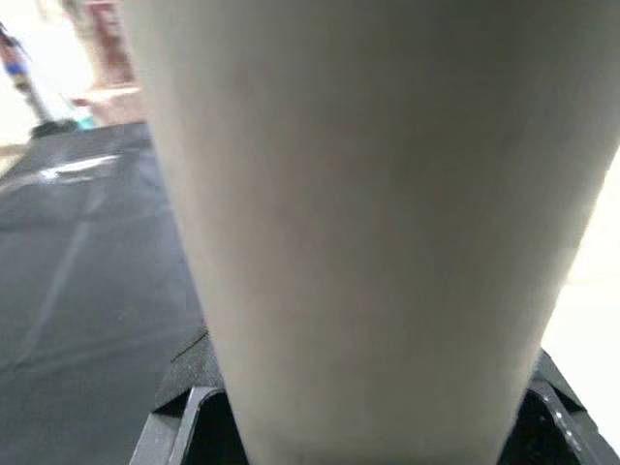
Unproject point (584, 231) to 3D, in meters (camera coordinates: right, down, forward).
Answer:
(0.034, 0.000, 0.050)

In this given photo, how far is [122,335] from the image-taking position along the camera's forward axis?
0.294 meters

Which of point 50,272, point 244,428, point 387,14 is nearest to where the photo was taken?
point 387,14

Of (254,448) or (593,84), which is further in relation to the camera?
(254,448)

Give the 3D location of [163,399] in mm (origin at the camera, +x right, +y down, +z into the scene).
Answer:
(-24, 27, 63)

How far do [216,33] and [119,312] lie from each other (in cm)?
32.7

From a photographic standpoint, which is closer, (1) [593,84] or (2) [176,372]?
(1) [593,84]

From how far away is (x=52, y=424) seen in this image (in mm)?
238

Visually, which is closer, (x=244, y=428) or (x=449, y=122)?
(x=449, y=122)

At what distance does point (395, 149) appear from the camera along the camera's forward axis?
0.038 metres

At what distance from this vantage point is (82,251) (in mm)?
397

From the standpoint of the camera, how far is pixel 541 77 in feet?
0.118

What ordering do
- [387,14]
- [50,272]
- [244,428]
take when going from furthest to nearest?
[50,272] → [244,428] → [387,14]

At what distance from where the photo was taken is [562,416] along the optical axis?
6.0 cm

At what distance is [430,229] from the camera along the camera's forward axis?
0.137 feet

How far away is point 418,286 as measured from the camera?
0.149ft

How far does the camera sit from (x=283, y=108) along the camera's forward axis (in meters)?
0.038

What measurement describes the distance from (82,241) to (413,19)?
456 millimetres

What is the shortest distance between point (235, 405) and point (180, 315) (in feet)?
0.877

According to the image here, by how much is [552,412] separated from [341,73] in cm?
5.9

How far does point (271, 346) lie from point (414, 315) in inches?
0.76

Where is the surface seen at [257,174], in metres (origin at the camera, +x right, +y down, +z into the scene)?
(-0.006, -0.006, 0.041)

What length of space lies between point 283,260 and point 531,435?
0.052m
